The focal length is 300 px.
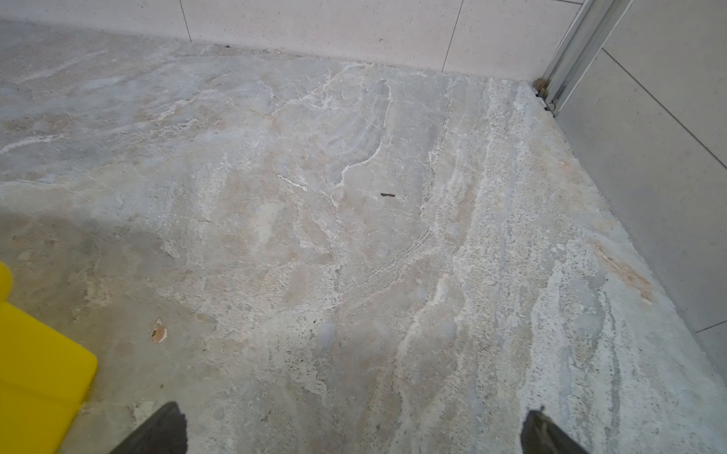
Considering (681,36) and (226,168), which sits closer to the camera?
(226,168)

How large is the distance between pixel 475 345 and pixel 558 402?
0.050m

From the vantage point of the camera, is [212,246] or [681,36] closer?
[212,246]

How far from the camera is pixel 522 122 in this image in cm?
33.4

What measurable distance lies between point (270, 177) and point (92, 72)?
214 mm

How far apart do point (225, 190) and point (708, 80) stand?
1.323 ft

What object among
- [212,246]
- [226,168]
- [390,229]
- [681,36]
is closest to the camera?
[212,246]

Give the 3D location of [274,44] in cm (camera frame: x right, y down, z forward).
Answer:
(-10.4, -19.8, 37.1)

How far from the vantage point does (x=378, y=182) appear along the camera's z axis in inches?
9.71

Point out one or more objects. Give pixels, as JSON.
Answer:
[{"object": "bin", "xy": [0, 362]}]

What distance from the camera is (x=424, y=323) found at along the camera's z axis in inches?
6.93

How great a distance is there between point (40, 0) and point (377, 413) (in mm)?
483

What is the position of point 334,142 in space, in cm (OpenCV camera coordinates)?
(-2.6, -6.9, 27.3)

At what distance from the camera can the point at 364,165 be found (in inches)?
10.16

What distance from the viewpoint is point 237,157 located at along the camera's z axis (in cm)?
24.7

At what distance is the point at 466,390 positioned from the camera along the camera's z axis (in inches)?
6.10

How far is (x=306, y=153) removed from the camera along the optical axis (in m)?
0.260

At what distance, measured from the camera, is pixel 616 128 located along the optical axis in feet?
1.083
